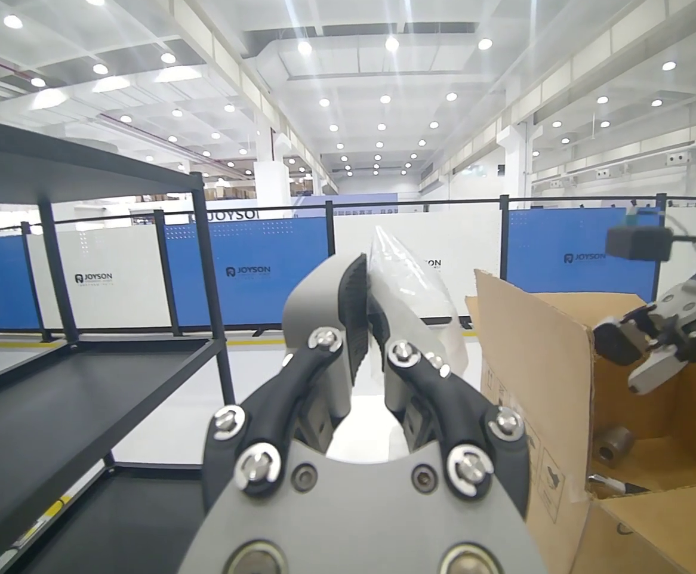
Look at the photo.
If I'm looking through this camera, how far away is the black shelf near (95, 380), in m?
0.5 meters
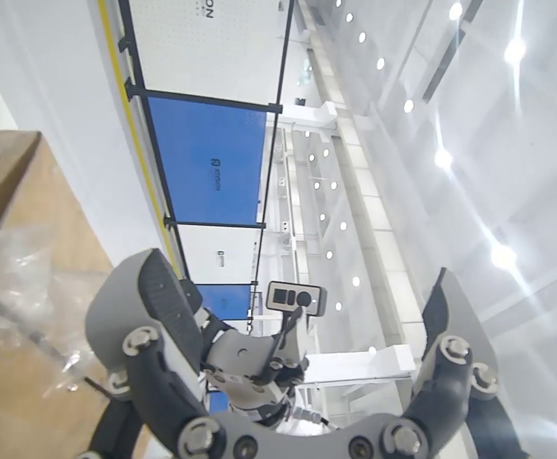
If I'm looking through this camera, how far away is the point at (158, 107), in m?
2.3 meters
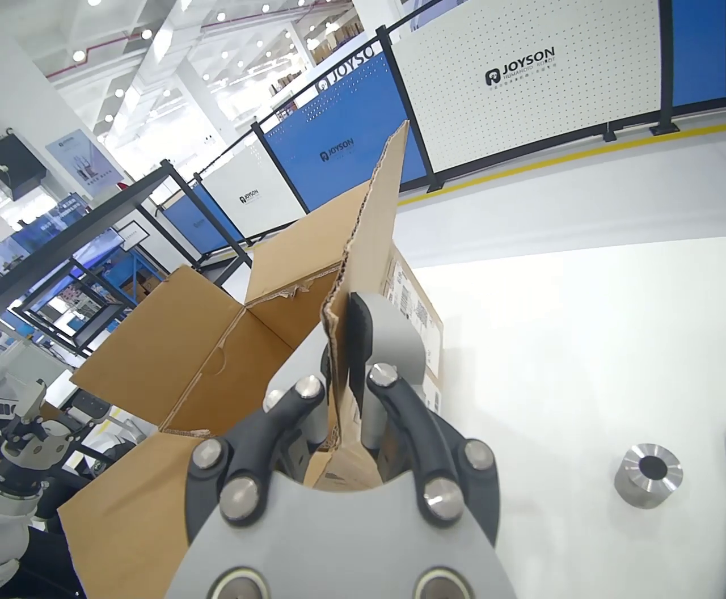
If I'm looking through this camera, how far away is the white table near (566, 341), in m?
0.3 meters
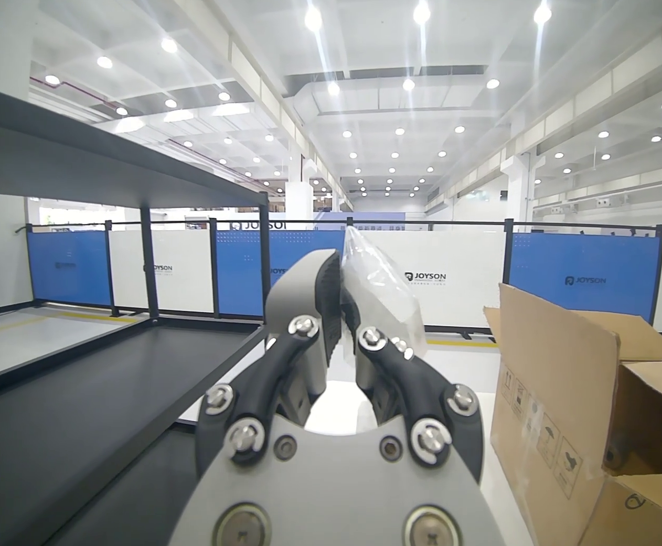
If I'm looking through this camera, how far away is the point at (195, 344), in m?
0.6 meters
